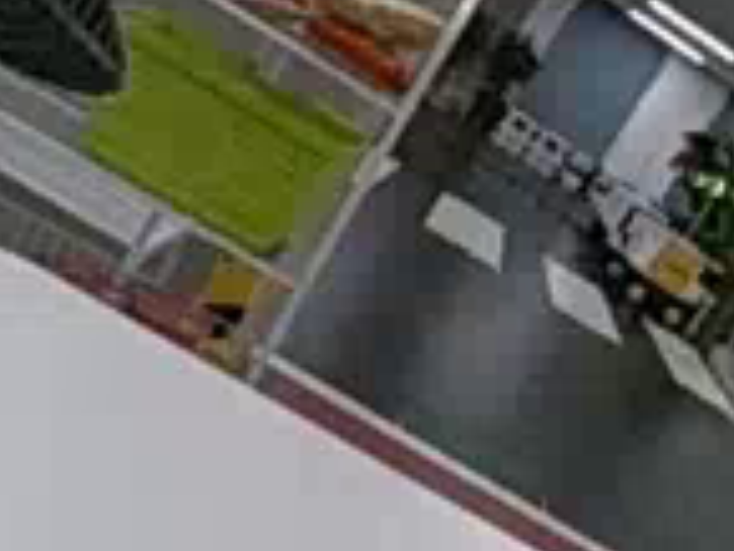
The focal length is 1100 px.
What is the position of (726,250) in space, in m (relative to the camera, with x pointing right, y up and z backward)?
(2.293, 0.170, -6.762)

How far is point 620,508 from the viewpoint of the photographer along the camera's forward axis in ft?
12.164

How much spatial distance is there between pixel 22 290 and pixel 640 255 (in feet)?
21.591

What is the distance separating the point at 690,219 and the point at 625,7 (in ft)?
4.626

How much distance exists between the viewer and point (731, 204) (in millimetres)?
6744

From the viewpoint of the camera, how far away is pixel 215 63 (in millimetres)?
1605

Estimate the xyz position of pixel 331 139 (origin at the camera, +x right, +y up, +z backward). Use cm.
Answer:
(-3.9, 18.1, -151.8)

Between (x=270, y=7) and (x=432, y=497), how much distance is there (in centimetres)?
95.9

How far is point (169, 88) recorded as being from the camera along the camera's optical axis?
59.56 inches

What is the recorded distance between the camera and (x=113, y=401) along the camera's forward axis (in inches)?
22.19

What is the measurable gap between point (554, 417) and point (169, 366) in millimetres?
3781

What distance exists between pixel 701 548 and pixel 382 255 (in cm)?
209.2

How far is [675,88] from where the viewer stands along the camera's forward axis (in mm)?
6913

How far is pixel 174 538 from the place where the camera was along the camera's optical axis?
0.476 metres

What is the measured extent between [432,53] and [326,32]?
13.8cm

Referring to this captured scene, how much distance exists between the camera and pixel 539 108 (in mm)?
7122

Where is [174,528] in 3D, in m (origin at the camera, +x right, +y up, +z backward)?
(-0.080, -0.110, -0.484)

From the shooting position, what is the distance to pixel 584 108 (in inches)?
278.97
